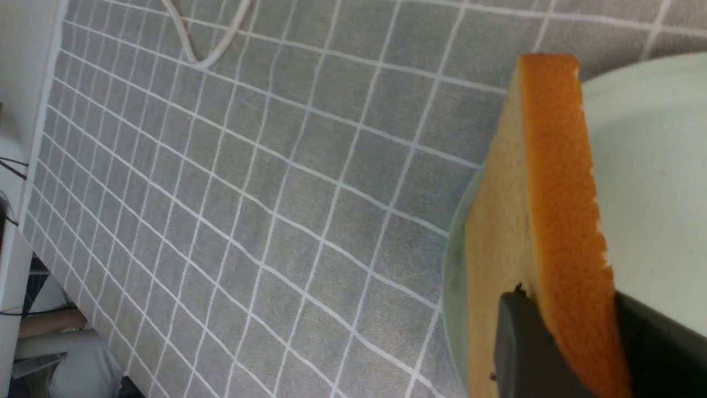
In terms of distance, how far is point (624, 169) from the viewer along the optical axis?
19.8 centimetres

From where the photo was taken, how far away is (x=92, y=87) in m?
0.604

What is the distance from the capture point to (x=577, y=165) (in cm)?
11.0

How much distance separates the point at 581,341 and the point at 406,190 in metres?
0.194

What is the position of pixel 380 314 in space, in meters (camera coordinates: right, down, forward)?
(0.009, 0.061, 0.287)

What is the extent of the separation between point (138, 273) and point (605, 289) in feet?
1.579

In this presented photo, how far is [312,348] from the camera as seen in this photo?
0.326 metres

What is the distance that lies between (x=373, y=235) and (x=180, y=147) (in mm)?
247

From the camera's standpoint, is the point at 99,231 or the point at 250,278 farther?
the point at 99,231

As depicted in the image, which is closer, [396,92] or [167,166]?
[396,92]

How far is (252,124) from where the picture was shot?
1.267ft

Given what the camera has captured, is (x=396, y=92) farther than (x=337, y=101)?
No

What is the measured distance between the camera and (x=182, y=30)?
464mm

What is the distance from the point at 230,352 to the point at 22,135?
66.9cm

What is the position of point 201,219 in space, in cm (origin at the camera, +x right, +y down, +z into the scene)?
(-13.8, 1.0, 42.5)

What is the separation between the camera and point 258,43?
1.272ft

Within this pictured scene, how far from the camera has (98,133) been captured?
582 mm

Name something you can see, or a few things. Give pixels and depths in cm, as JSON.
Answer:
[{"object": "slice", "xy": [544, 220], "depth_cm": 10.4}]
